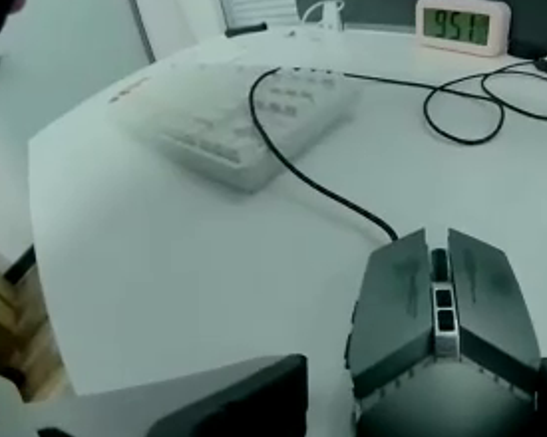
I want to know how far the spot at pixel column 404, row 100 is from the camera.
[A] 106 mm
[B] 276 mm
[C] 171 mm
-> [B]
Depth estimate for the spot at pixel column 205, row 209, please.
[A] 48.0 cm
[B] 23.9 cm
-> [B]
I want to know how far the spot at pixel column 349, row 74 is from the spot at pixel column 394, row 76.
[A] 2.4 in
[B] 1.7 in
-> [A]
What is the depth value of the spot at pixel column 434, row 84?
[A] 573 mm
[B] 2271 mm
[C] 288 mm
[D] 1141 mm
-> [C]
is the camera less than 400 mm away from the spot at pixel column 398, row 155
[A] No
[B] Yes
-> [B]
